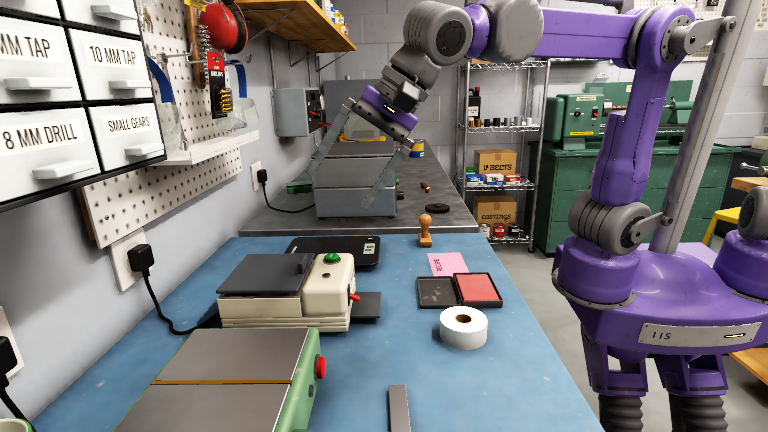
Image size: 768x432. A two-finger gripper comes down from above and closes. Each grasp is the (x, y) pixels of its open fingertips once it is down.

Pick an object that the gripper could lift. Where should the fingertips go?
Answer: [[434, 328], [493, 334]]

